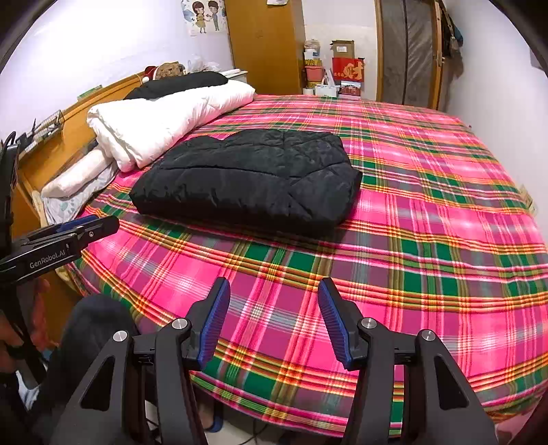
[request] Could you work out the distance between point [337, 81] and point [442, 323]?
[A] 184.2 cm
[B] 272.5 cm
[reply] [B]
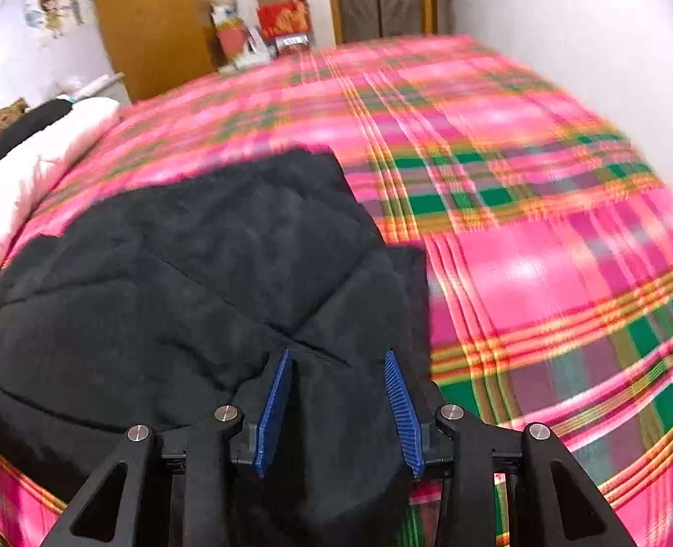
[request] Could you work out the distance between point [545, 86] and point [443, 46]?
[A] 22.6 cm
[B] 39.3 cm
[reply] [B]
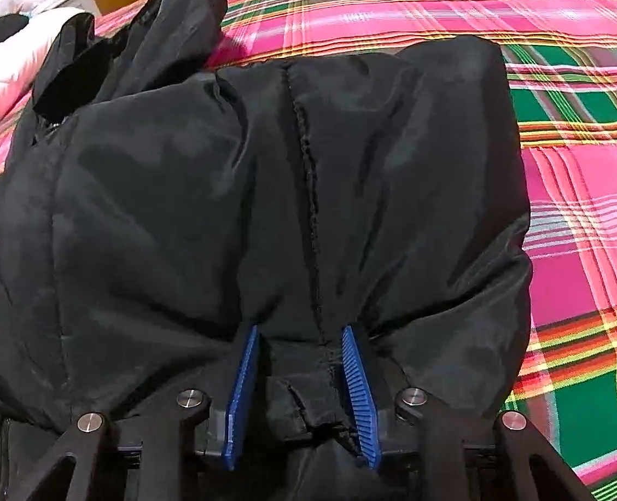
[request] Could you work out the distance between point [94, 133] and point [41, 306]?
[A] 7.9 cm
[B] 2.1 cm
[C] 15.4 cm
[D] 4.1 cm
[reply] [A]
